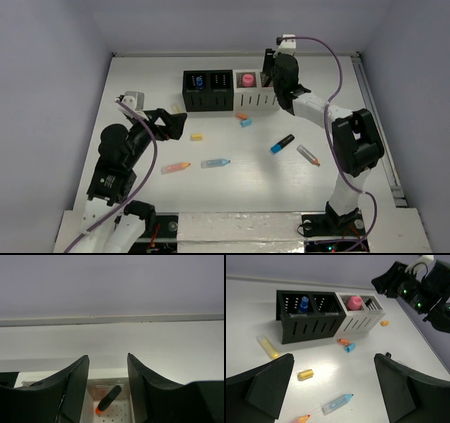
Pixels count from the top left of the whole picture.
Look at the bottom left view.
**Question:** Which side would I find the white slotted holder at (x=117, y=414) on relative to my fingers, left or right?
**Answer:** For the white slotted holder at (x=117, y=414), it's right.

